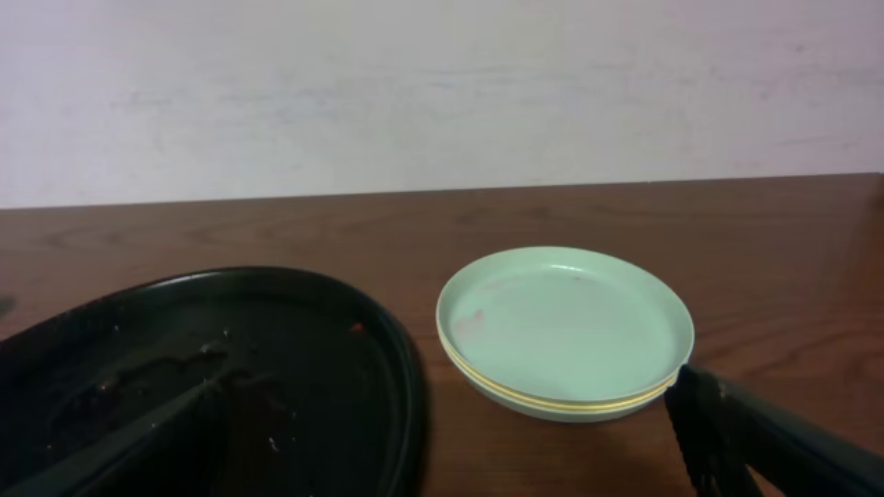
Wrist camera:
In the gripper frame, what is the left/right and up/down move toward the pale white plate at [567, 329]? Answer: 10.2cm right and 13.8cm down
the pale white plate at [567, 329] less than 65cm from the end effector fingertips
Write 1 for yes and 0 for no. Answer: 1
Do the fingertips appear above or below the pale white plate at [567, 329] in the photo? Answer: below
